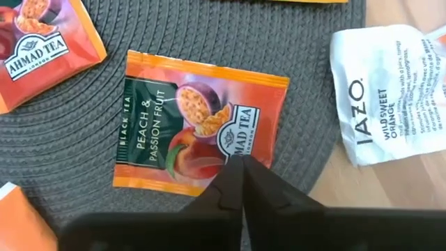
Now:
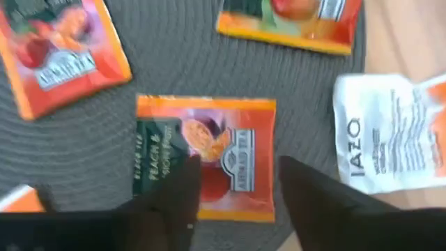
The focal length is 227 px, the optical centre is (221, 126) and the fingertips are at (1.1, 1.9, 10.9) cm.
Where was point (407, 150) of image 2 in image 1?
[419, 109]
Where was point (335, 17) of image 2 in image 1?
out of view
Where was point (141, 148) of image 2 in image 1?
[129, 112]
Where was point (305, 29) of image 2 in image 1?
out of view
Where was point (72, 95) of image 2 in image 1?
[45, 83]
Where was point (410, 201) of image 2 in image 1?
[426, 167]
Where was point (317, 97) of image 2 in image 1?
[314, 56]
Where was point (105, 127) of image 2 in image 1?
[86, 113]
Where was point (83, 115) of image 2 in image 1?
[61, 103]
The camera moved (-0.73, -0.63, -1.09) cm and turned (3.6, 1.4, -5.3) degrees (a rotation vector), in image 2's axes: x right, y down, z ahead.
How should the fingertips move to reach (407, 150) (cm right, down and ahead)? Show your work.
In image 1: (419, 109)
Lens distortion: small
Without the rotation = (419, 109) rotated by (-3.6, -1.4, 5.3) degrees = (409, 141)
Shift in y = 141 - 150 = -9 px, too small to triangulate
Estimated depth: about 12.1 cm
Right of the camera: about 10.1 cm
Down from the camera: about 1.3 cm
From the fingertips = (right, down, depth) - fingertips = (10.1, 1.3, 12.1) - (1.1, 1.9, 10.9) = (9.0, -0.6, 1.2) cm
Would closing now pinch that exact spot? no
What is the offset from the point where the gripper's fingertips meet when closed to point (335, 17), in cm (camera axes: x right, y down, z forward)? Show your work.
In image 1: out of view, so can't triangulate
Estimated depth: about 11.8 cm
Right of the camera: about 6.0 cm
Down from the camera: about -5.8 cm
From the fingertips = (right, down, depth) - fingertips = (6.0, -5.8, 11.8) - (1.1, 1.9, 10.9) = (4.9, -7.7, 0.9) cm
Would closing now pinch that exact spot? no
